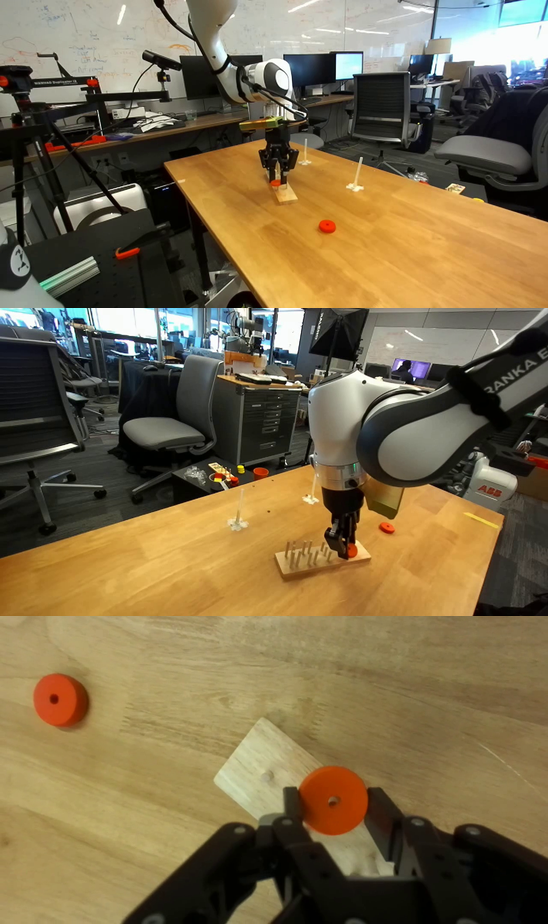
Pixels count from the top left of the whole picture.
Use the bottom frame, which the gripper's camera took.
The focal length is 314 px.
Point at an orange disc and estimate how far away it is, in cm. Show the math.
Location: (342, 819)
Endpoints: (330, 766), (338, 834)
Size in the image = √((338 - 330)² + (834 - 766)²) = 68 px
True size ≈ 3.7 cm
Distance = focal length × true size / size in the image = 314 × 3.7 / 68 = 17.1 cm
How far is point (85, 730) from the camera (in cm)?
23.0
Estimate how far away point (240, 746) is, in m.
0.203
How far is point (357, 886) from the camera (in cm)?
9.0
